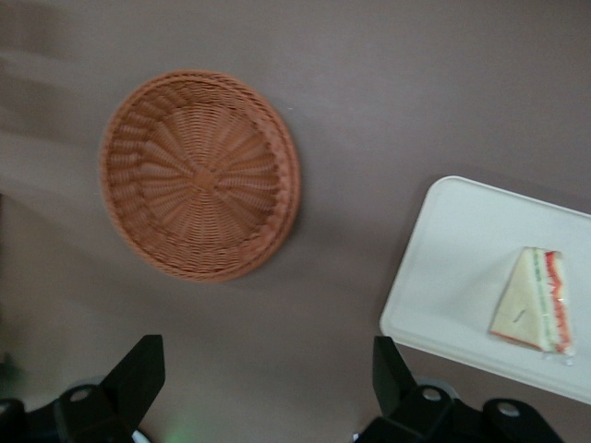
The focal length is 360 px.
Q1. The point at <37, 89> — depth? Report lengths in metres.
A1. Around 0.555 m.

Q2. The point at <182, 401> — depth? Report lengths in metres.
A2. Around 0.638 m.

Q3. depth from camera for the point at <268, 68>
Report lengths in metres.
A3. Around 0.503 m.

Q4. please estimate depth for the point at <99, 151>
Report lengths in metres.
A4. Around 0.562 m.

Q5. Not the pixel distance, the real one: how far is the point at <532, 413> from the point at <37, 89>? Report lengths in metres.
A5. Around 0.707 m.

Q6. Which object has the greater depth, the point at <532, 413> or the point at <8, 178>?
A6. The point at <8, 178>.

